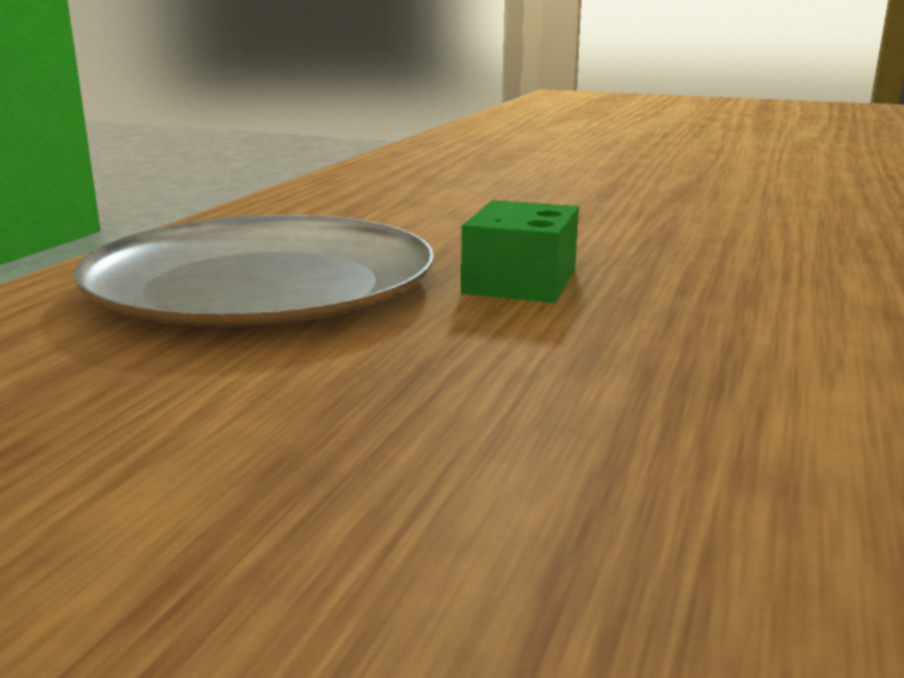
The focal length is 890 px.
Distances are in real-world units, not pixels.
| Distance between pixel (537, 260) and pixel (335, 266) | 163 mm |
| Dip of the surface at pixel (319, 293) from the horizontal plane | 0 deg |
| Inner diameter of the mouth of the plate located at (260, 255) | 238 mm |
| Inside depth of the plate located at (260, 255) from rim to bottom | 20 mm |
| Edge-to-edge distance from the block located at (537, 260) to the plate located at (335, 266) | 20 mm |
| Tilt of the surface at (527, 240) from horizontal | 90 deg |
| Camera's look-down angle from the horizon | 21 deg |
